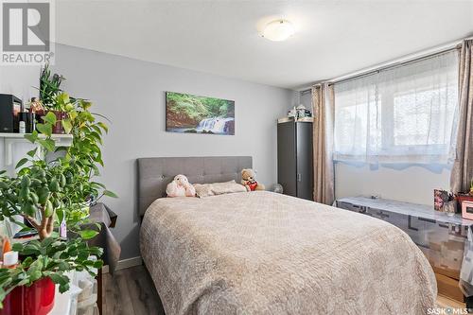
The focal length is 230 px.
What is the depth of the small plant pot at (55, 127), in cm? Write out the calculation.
Opposite edges: (35, 117), (64, 117)
True size ~ 19.4 cm
Apparent size = 64 - 35 = 29 px
Distance from the camera = focal length * true size / apparent size = 230 * 19.4 / 29 = 153.9 cm
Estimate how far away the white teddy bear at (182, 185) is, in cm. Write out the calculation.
Opposite edges: (165, 190), (195, 190)
True size ~ 36.7 cm
Apparent size = 195 - 165 = 30 px
Distance from the camera = focal length * true size / apparent size = 230 * 36.7 / 30 = 281.4 cm
